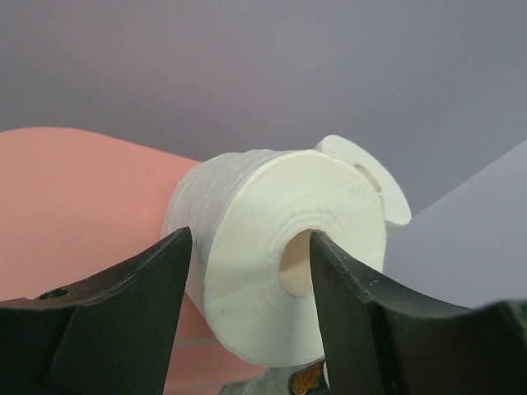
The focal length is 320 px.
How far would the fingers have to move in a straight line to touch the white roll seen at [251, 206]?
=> 0.018 meters
